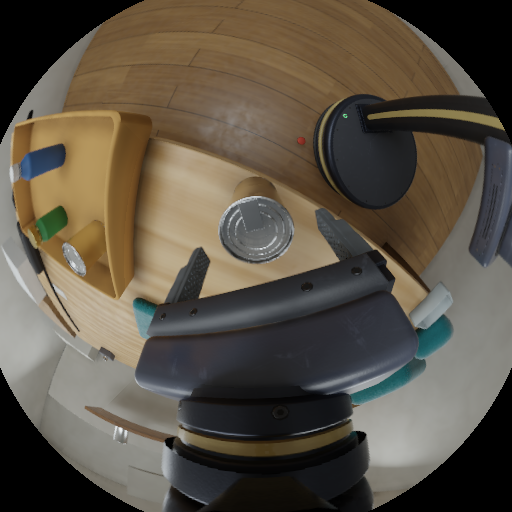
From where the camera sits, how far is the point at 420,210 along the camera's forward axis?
2.907 ft

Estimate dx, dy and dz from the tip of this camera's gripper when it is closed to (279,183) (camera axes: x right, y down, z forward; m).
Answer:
(0.030, -0.081, 0.059)

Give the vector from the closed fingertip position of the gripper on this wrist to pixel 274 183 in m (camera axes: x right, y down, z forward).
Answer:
(0.021, -0.072, 0.040)

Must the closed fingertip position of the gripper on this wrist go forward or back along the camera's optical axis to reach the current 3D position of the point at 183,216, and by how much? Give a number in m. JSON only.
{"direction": "forward", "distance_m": 0.063}

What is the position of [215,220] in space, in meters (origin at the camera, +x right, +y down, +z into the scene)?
(-0.056, -0.049, 0.223)

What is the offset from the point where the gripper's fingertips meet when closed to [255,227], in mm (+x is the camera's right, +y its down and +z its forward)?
(-3, -3, -32)

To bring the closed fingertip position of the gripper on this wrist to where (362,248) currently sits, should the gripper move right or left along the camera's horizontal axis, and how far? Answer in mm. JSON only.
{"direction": "right", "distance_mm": 57}

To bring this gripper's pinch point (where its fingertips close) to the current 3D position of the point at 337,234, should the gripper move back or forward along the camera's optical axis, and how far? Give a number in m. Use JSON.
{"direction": "back", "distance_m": 0.055}

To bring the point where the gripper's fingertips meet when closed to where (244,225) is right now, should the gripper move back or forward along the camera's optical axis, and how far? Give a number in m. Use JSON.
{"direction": "back", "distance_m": 0.032}

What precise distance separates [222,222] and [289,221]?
50 mm

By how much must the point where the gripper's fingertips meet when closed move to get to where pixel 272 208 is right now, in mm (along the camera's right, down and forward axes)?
(9, -16, -38)

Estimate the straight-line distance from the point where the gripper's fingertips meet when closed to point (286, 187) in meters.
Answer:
0.102

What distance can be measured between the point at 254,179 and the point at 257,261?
0.309 feet

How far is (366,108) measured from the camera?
367 mm

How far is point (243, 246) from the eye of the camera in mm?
135

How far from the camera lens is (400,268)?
0.923 ft

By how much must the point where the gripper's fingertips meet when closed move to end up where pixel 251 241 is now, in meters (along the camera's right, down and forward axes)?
(-0.006, 0.006, -0.022)

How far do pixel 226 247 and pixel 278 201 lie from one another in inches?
2.13

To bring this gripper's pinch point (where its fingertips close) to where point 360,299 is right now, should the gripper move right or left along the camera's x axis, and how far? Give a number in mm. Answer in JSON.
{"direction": "right", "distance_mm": 32}

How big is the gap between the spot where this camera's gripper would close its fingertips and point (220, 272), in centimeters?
14.4
